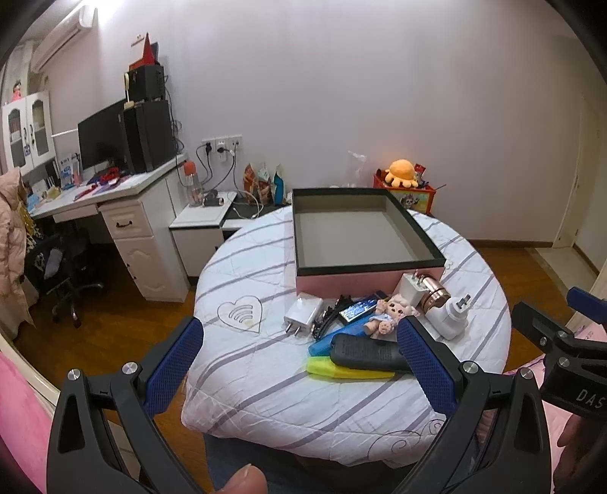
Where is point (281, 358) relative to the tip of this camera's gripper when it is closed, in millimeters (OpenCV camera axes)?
(-20, 95, 128)

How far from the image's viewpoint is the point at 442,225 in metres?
0.501

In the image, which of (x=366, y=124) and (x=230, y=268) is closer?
(x=230, y=268)

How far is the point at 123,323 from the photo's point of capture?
3.554 ft

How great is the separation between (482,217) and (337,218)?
1696 mm

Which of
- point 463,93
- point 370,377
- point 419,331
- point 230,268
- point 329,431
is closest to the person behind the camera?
point 419,331

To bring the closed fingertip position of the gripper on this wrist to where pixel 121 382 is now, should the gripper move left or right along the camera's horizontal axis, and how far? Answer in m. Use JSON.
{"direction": "left", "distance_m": 0.059}

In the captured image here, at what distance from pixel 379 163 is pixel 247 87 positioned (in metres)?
0.878

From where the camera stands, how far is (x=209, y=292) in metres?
0.349

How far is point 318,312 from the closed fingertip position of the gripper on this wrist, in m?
0.183

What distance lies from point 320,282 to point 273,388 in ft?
0.507

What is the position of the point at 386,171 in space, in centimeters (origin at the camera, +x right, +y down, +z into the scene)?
(51.1, -45.7, 123.3)

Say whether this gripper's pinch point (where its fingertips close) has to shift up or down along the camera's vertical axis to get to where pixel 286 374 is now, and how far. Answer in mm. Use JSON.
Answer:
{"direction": "down", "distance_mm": 107}

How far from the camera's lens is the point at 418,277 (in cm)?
32.3

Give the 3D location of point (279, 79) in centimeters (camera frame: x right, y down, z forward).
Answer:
(-9.8, -91.5, 101.2)

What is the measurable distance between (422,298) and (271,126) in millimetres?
1207

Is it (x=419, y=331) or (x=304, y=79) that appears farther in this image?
(x=304, y=79)

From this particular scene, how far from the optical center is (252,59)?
93.3 cm

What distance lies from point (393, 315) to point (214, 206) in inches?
46.46

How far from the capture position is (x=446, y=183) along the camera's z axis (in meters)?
1.316

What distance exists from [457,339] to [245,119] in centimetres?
134.7

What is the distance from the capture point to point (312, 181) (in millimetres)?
1356

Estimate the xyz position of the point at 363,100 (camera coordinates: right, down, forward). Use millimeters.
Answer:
(362, -827, 1063)

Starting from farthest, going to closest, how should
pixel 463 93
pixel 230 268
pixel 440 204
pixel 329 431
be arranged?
pixel 440 204 > pixel 463 93 > pixel 230 268 > pixel 329 431

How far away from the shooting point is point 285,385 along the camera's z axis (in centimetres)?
23.0

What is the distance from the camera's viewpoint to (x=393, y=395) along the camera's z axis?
0.210 meters
